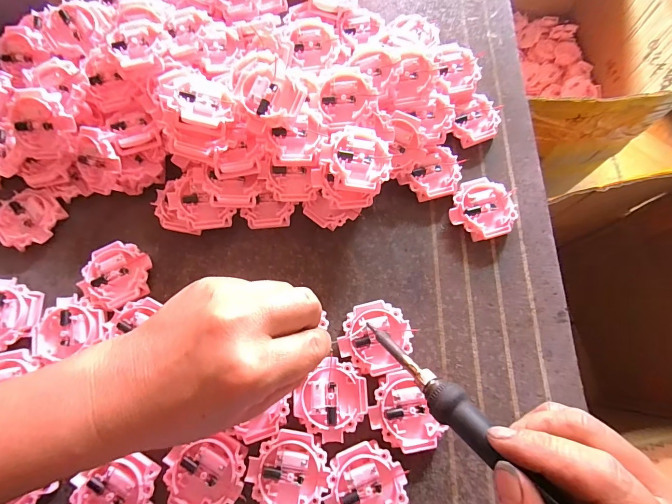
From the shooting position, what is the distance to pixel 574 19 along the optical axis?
2.648ft

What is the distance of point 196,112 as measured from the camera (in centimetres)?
25.9

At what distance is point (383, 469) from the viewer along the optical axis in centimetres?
23.3

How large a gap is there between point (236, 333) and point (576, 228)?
2.837ft

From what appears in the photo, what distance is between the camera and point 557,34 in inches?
31.69

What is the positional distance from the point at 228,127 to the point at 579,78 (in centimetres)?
83.9

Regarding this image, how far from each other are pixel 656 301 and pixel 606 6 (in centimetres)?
61.4

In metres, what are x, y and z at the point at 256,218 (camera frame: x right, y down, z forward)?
(-0.068, -0.029, 0.291)

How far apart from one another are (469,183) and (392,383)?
17.9 cm

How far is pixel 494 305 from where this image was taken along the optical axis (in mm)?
277

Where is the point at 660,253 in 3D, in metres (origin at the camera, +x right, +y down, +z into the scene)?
(0.598, 0.003, 0.633)

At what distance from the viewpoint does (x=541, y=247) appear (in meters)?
0.293

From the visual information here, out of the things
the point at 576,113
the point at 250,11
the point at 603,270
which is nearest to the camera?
the point at 250,11

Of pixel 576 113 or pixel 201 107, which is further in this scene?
pixel 576 113

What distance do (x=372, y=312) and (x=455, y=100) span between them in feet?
0.707

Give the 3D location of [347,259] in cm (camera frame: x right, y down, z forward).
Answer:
(1.0, 0.6, 29.2)

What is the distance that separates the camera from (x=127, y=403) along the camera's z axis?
6.45 inches

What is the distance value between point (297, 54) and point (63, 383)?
0.305 m

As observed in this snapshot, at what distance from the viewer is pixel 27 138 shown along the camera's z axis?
11.04 inches

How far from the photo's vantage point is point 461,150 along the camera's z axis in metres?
0.323

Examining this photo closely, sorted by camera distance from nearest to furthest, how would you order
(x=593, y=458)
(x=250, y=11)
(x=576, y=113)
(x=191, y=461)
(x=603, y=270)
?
(x=593, y=458)
(x=191, y=461)
(x=250, y=11)
(x=576, y=113)
(x=603, y=270)

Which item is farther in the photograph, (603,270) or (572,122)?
(603,270)

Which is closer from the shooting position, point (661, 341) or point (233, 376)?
point (233, 376)
